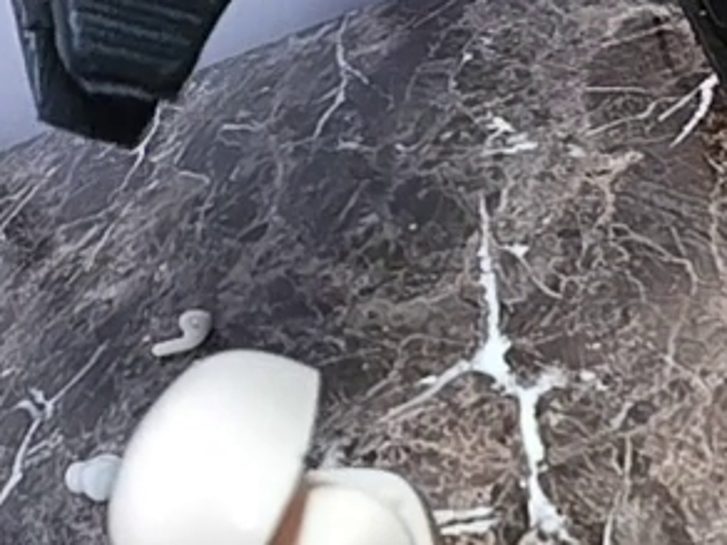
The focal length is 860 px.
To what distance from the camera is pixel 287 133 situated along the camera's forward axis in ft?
1.694

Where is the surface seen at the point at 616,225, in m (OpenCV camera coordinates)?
(0.098, -0.018, 0.322)

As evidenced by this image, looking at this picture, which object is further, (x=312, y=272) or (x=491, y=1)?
(x=491, y=1)

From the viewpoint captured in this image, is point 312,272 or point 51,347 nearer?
point 312,272

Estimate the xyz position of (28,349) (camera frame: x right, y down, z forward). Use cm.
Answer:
(-18.2, 4.3, 44.0)

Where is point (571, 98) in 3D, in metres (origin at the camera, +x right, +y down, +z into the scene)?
(0.104, -0.086, 0.410)

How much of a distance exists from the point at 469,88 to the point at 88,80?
1.261 feet

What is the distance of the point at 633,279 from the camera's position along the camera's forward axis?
294 millimetres

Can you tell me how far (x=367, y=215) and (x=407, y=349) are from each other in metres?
0.105

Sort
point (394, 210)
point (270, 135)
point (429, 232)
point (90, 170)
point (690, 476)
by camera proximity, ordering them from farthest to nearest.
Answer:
point (90, 170)
point (270, 135)
point (394, 210)
point (429, 232)
point (690, 476)

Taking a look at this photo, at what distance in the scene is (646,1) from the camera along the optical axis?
0.459 meters

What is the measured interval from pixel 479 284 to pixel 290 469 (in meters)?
0.259

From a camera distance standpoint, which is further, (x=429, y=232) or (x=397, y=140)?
(x=397, y=140)

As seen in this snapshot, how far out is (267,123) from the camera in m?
0.544

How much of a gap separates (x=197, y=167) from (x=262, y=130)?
0.048 metres

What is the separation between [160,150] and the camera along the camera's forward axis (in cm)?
59.0

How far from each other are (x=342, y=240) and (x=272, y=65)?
27.7 cm

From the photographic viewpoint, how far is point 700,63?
385mm

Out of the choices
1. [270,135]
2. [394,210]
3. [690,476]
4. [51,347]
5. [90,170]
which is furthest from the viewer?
[90,170]

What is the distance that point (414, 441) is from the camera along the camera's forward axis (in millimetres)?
280

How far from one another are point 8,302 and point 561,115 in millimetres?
345

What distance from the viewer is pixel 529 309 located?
30.7 cm

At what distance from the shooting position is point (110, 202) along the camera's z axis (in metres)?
0.551
